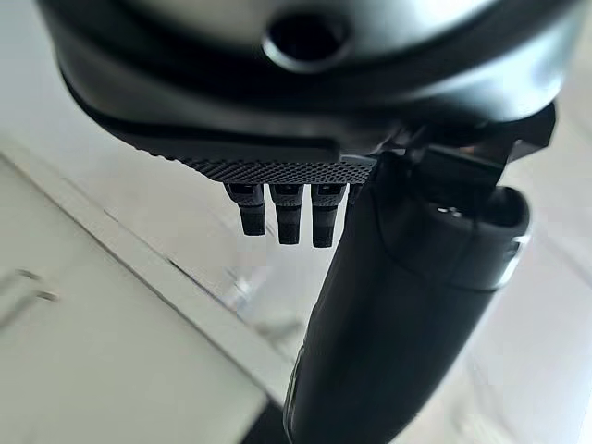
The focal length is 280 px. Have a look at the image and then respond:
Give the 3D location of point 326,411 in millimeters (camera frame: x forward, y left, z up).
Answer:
(85, -5, -54)

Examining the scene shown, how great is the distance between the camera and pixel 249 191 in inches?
4.55

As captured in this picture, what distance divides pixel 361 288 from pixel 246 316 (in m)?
0.357

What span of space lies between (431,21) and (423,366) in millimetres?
71

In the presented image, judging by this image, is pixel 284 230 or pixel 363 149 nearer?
pixel 363 149

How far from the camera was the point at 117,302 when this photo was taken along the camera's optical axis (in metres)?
0.417

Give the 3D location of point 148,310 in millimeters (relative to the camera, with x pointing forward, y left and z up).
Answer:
(410, 233, -114)

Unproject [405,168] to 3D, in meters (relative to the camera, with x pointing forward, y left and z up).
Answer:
(0.057, -0.020, 0.013)

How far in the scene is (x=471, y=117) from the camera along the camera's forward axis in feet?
0.169

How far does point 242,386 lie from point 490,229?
393mm

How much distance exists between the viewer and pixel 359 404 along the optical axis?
0.257 feet

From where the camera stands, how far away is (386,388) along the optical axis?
74 mm

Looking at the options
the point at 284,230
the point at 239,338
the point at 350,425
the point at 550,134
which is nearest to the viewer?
the point at 550,134

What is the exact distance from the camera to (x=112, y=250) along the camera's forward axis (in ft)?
1.458

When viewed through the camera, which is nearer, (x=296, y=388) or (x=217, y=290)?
(x=296, y=388)

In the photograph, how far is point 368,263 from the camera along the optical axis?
0.213 ft

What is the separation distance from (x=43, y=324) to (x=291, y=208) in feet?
1.532

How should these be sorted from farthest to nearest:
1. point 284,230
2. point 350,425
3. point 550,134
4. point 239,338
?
point 239,338, point 284,230, point 350,425, point 550,134

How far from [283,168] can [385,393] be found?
0.067 metres

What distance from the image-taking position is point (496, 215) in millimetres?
52

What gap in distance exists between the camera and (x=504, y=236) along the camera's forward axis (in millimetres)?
52

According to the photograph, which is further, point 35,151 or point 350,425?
point 35,151

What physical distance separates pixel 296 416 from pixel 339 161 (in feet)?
0.277
